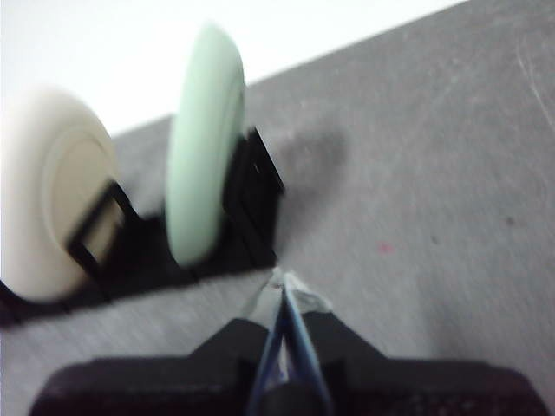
Which one is deeper in the image, the pale green plate at (201, 147) or the surface at (48, 269)?
[a] the surface at (48, 269) [b] the pale green plate at (201, 147)
-> [a]
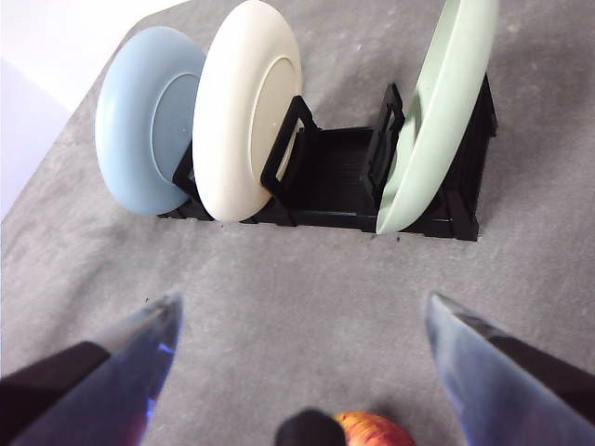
Which one is deeper in the image, the apple at (376, 429) or the blue plate at (139, 121)?
[a] the blue plate [b] the apple
-> [a]
